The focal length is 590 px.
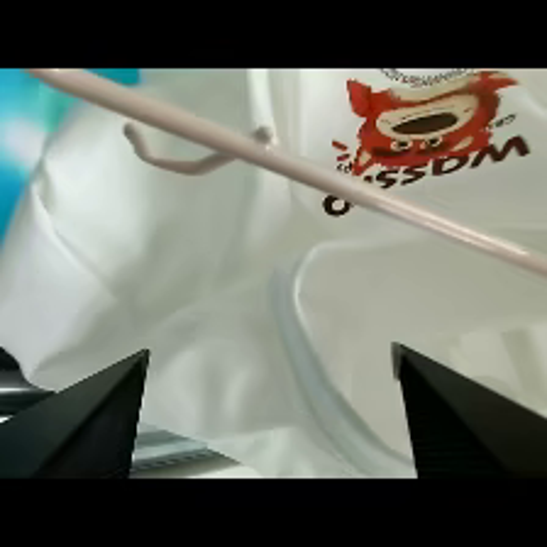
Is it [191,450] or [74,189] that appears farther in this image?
[191,450]

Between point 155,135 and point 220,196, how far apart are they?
37 mm

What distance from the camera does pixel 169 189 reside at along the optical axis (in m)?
0.239

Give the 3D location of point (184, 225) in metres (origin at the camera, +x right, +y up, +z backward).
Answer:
(-0.030, 0.024, -0.249)

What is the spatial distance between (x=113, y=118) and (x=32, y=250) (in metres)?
0.060

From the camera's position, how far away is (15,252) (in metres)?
0.225

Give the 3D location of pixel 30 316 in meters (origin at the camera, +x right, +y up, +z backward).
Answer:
(-0.092, -0.014, -0.239)

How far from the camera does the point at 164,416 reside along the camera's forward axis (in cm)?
27.4

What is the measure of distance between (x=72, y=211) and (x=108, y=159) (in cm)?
2.5

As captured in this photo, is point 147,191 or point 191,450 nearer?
point 147,191

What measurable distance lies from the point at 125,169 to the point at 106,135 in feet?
0.052

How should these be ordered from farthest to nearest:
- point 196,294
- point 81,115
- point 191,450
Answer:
point 191,450, point 196,294, point 81,115

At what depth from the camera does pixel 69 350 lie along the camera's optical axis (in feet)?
0.842

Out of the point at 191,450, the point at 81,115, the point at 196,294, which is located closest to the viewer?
the point at 81,115

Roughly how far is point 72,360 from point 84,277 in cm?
4.1

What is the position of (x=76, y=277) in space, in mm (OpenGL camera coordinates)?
(-74, 2, -241)

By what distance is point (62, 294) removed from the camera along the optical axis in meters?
0.242

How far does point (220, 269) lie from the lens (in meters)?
0.260

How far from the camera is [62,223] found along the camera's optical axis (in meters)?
0.226

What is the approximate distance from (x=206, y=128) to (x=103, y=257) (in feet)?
0.223

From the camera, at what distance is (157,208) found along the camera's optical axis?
0.242 meters

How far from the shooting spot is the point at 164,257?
25.5 cm
